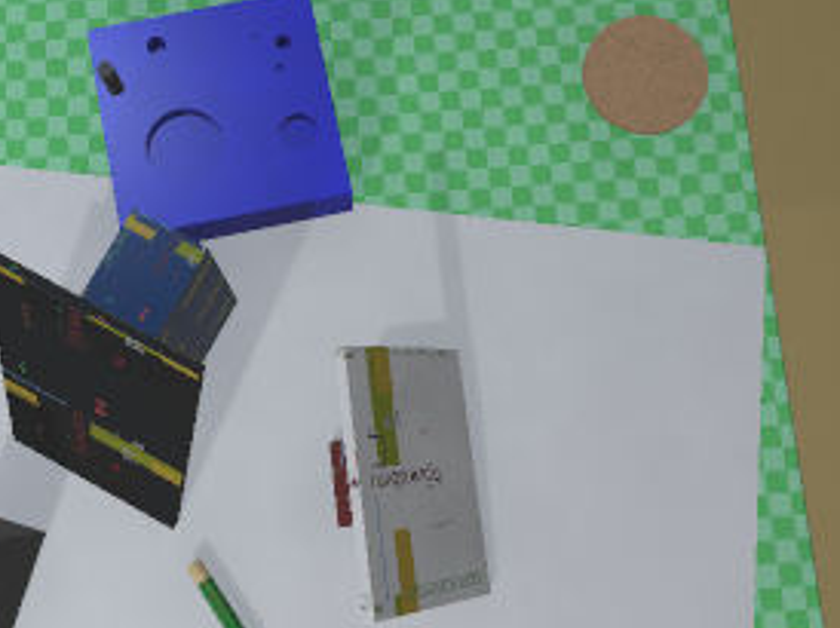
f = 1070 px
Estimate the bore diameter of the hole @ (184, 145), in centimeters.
5.2 centimetres
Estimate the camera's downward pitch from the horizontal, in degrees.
80°
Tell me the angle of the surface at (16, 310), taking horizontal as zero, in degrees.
67°
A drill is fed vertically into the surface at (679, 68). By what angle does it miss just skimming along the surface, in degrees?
90°
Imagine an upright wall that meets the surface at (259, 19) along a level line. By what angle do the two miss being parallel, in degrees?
89°
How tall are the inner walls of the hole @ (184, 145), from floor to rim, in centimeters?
1.3 centimetres
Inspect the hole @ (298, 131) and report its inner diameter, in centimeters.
2.6 centimetres
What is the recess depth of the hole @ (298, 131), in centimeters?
1.0 centimetres
